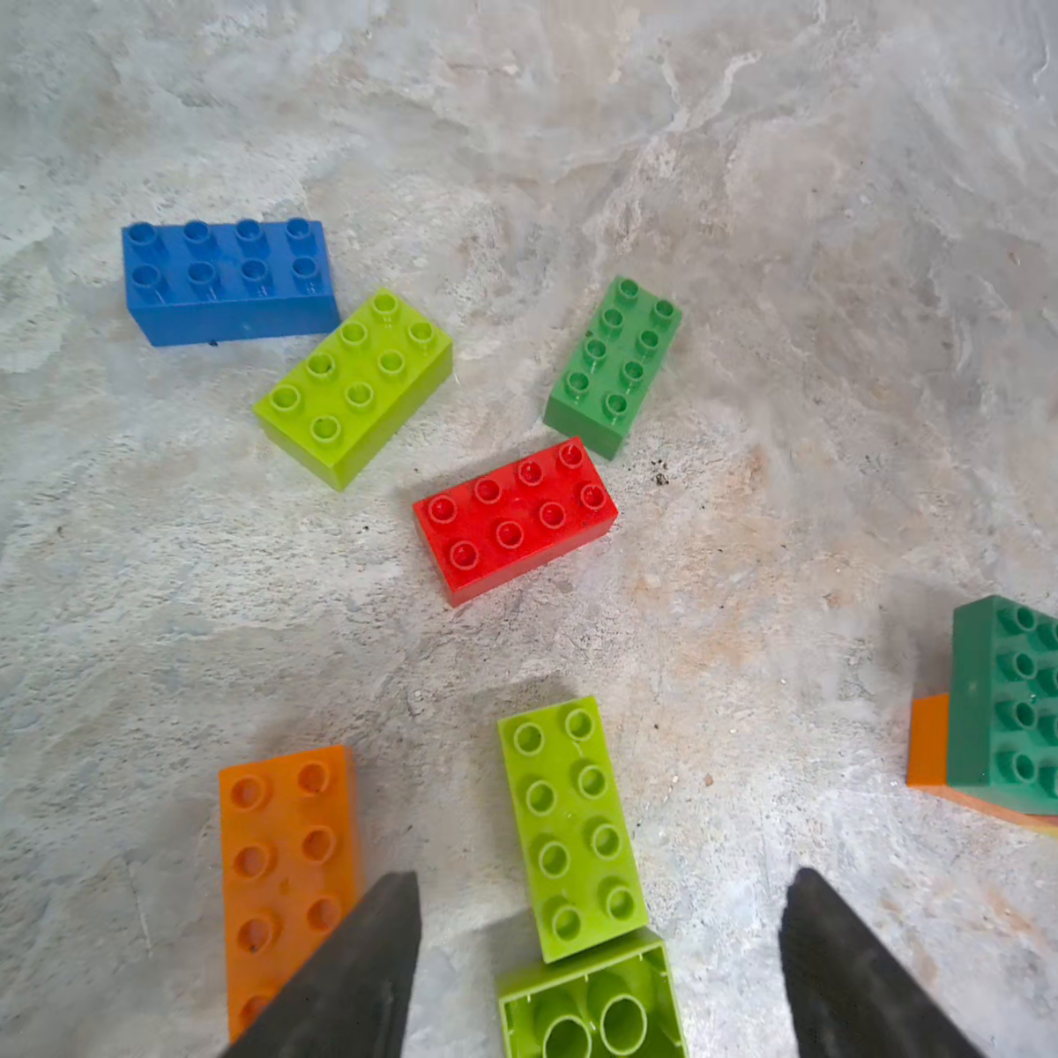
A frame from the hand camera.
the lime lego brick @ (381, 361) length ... 2.5 inches
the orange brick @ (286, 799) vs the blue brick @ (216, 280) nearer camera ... The orange brick
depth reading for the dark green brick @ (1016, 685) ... 7.9 inches
